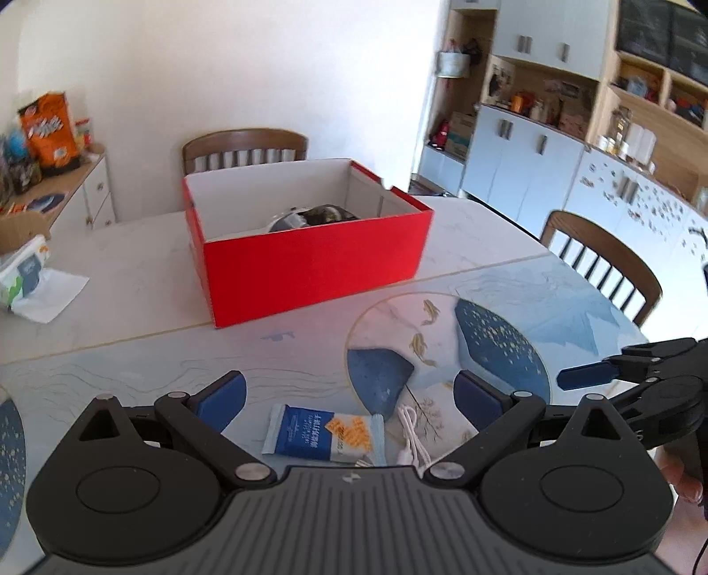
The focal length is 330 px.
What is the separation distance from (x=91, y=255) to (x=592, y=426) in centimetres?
59.8

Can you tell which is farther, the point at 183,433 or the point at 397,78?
the point at 397,78

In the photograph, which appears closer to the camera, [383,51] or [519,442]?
[519,442]

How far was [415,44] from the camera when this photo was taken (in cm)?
106.3

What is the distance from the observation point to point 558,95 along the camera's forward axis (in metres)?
1.868

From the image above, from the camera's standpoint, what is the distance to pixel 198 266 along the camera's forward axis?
1.204 feet

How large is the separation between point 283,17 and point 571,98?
7.285 ft

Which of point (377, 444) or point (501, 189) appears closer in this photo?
point (377, 444)

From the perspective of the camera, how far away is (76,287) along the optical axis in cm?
34.3

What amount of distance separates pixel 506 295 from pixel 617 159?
1895mm

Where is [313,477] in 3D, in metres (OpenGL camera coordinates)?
(-0.007, -0.036, -0.058)

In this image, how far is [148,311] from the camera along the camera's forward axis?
0.342 meters

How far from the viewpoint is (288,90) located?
1015 millimetres

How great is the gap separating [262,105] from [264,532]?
124.1 cm

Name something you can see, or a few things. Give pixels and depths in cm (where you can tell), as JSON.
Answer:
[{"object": "blue-and-orange snack packet", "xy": [323, 436], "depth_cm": 24.6}, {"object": "red open box", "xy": [310, 260], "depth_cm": 34.3}, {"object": "coiled white cable", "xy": [411, 430]}, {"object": "tissue pack", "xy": [27, 274]}]

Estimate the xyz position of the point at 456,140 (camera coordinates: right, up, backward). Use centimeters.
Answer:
(95.6, 137.6, -262.4)

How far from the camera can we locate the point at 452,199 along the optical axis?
764 millimetres

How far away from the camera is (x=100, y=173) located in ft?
2.557
